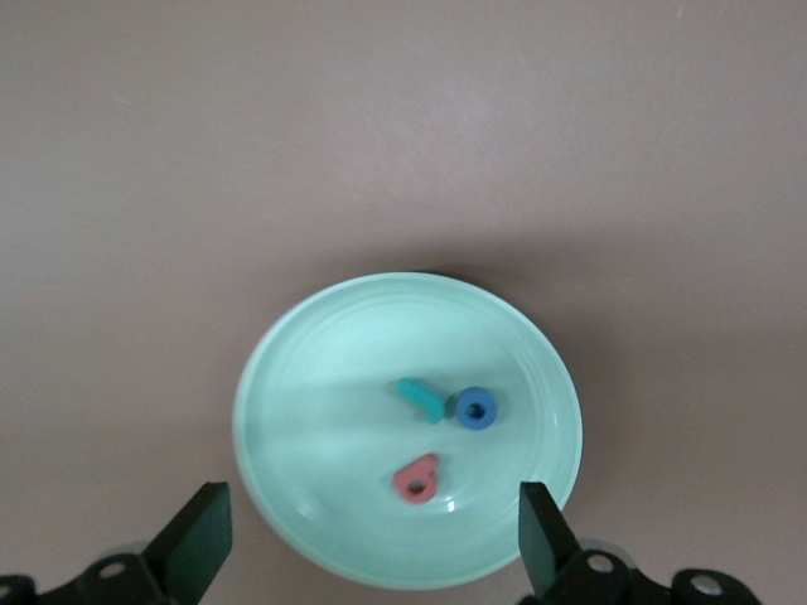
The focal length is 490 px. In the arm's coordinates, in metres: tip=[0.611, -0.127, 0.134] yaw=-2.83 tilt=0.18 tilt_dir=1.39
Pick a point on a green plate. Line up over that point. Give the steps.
Green plate: at (291, 416)
Where the gripper would land: (407, 360)
Gap right in the image ~ -0.071 m
Gap up in the image ~ -0.033 m
Image right, in the arm's axes = (cos(yaw), sin(yaw)) = (cos(-2.83), sin(-2.83)) = (-0.952, -0.307)
Image up, in the arm's axes = (-sin(yaw), cos(yaw)) = (0.307, -0.952)
Move = gap right * image right + gap up * image up = -0.071 * (-0.952, -0.307) + (-0.033) * (0.307, -0.952) = (0.057, 0.053) m
Target = tip + move = (0.611, -0.127) + (0.057, 0.053) = (0.668, -0.074) m
Length of the move = sqrt(0.057**2 + 0.053**2) = 0.078 m
Lined up before moving (within 0.02 m)? 0.078 >= 0.02, so no
